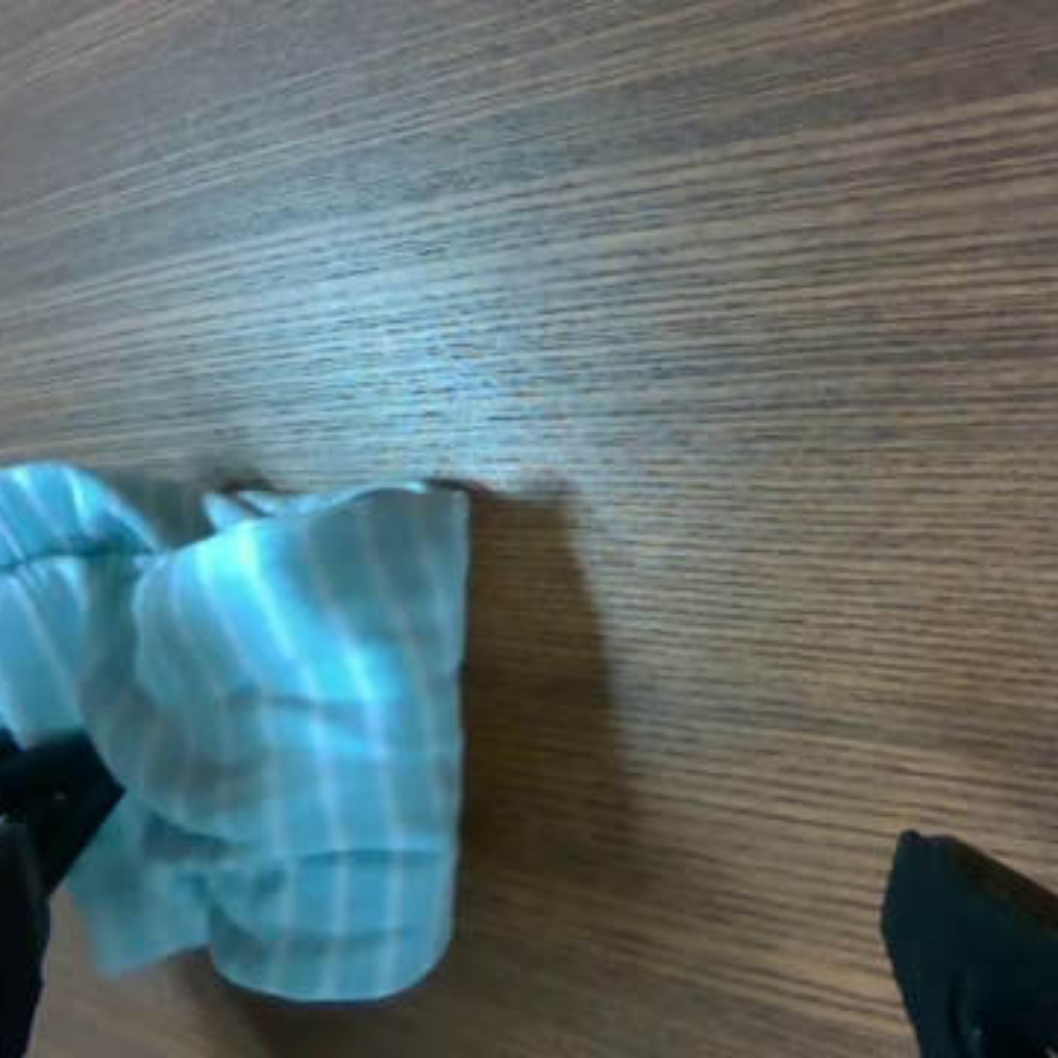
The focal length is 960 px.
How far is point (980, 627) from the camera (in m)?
0.146
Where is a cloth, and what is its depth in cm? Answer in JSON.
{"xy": [213, 627], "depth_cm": 17.4}
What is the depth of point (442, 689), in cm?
17.7
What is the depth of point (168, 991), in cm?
26.2
